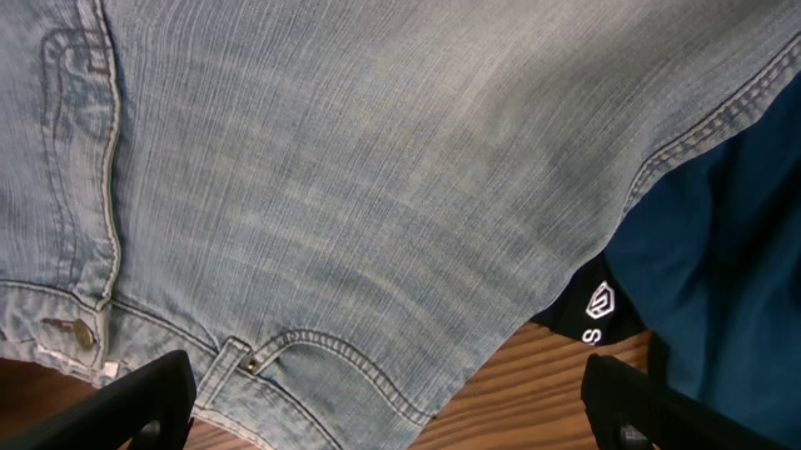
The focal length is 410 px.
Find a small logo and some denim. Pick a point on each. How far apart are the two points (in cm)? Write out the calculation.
Small logo: pixel (602, 301), depth: about 19.8 cm
Denim: pixel (321, 181), depth: about 20.1 cm
Difference in the image plane: about 15.0 cm
Depth difference = 20.1 - 19.8 = 0.3 cm
Total distance = sqrt(difference in the image plane^2 + depth difference^2) = sqrt(15.0^2 + 0.3^2) = 15.0 cm
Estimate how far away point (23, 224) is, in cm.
21.8
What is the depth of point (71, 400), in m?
0.255
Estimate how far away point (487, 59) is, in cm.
17.9
